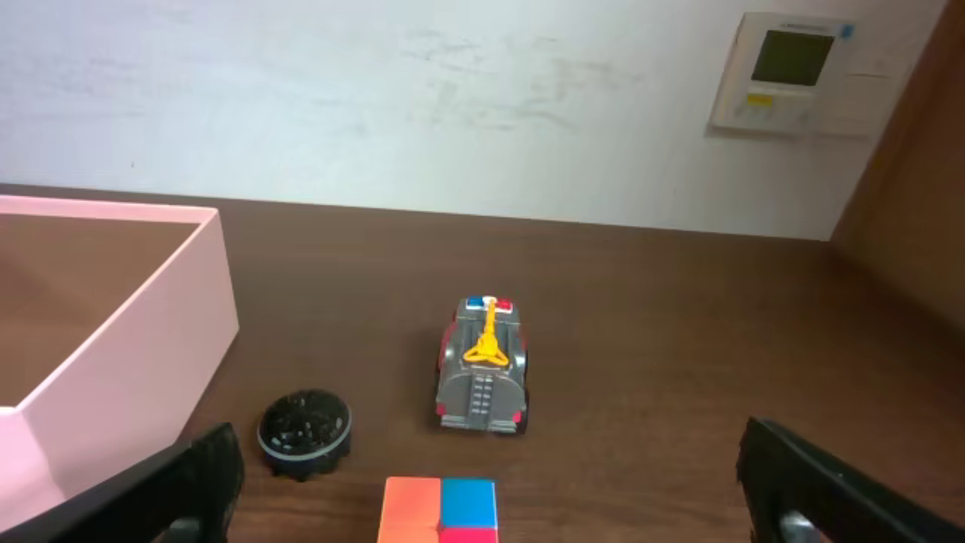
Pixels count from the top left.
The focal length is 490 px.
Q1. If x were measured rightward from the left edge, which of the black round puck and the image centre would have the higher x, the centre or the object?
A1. the centre

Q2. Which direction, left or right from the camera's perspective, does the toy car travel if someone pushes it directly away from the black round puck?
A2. right

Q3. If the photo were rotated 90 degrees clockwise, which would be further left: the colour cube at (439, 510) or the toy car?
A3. the colour cube

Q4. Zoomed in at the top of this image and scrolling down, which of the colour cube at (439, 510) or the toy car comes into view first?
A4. the toy car

